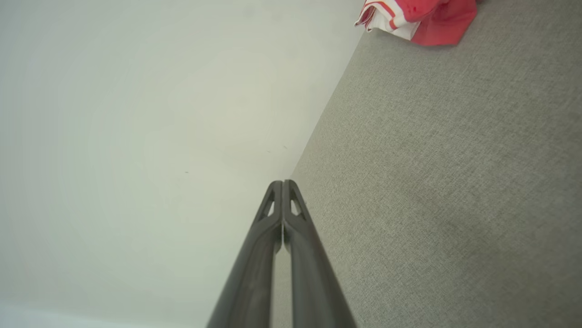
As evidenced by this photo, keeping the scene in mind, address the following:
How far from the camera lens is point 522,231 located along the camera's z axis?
0.398 feet

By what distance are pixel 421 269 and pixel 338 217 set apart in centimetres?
12.1

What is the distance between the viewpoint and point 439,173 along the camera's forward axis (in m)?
0.175

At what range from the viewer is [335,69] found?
54.4 centimetres

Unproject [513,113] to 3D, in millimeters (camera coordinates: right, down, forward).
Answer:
(147, -45, 142)

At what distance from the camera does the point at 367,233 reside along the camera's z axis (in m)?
0.226

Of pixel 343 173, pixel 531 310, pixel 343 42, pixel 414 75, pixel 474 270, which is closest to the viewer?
pixel 531 310

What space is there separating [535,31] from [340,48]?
44.2 centimetres

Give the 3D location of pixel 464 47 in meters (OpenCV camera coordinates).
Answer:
(0.152, -0.118, 0.190)

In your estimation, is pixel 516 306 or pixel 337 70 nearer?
pixel 516 306

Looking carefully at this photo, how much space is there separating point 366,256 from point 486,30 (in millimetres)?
220

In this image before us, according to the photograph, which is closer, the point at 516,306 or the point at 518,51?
the point at 516,306

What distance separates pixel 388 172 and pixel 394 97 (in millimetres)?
98

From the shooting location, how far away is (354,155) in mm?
301

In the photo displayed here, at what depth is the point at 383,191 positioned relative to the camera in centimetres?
22.4

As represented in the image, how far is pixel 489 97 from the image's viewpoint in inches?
6.23

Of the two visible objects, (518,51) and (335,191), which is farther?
(335,191)

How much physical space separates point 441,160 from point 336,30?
0.461 m

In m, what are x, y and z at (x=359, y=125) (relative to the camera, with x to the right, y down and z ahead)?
(0.097, -0.079, 0.318)

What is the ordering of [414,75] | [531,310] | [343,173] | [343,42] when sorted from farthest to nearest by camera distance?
1. [343,42]
2. [343,173]
3. [414,75]
4. [531,310]

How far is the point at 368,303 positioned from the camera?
0.198 metres

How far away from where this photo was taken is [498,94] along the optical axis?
6.03 inches

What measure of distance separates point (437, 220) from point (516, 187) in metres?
0.052
